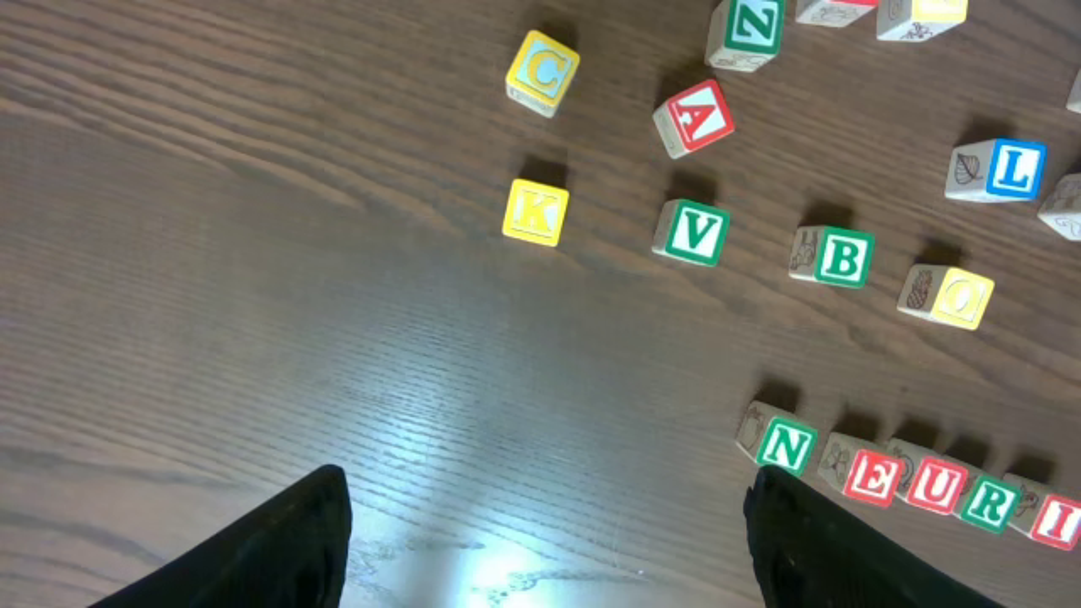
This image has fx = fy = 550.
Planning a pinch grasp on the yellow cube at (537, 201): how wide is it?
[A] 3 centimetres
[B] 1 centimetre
A
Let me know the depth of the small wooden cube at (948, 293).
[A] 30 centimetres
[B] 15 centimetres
A
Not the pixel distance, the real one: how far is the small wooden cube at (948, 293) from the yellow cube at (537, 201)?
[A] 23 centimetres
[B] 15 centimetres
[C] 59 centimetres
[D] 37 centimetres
A
